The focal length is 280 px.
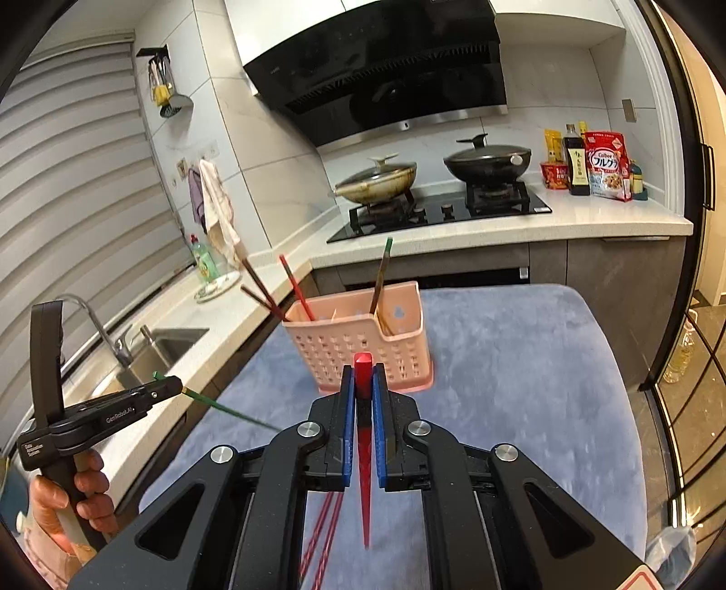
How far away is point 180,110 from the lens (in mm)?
669

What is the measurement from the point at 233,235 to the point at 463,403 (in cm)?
90.1

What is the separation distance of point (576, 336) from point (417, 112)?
1.038m

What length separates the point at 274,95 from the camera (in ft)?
2.724

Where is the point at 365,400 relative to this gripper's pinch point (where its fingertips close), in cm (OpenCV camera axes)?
(-0.1, 0.2, -1.9)

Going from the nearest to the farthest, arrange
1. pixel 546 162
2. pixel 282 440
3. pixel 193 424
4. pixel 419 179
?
pixel 282 440 → pixel 193 424 → pixel 546 162 → pixel 419 179

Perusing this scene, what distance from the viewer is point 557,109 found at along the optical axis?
77.6 centimetres

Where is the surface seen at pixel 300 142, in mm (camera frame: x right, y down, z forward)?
(-298, -749, 1116)

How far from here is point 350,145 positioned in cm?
119.9

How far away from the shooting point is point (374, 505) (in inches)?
10.37

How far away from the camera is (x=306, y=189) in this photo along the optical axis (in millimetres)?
1151

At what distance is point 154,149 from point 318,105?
76.1 cm

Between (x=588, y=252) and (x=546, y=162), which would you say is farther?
(x=546, y=162)

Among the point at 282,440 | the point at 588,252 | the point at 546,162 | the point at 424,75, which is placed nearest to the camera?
the point at 282,440

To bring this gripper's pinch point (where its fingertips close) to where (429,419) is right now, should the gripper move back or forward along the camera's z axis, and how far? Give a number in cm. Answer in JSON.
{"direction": "forward", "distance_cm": 21.8}

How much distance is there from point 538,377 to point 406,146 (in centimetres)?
114.4

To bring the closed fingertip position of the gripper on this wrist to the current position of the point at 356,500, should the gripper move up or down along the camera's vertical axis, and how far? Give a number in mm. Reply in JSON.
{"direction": "down", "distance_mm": 193}

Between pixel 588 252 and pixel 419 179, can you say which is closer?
pixel 588 252

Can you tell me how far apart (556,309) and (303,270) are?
71.5 cm

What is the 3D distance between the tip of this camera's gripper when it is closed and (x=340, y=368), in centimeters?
27.9

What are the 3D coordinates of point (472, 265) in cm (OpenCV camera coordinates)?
(30.5, -11.2, 75.6)

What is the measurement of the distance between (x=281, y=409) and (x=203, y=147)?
94.2 cm

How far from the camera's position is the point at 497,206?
2.654 feet

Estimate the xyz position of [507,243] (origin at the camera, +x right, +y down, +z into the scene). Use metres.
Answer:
(0.381, -0.165, 0.670)

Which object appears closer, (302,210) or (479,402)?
(479,402)

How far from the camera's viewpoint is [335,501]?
10.92 inches

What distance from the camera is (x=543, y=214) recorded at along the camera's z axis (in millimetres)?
673
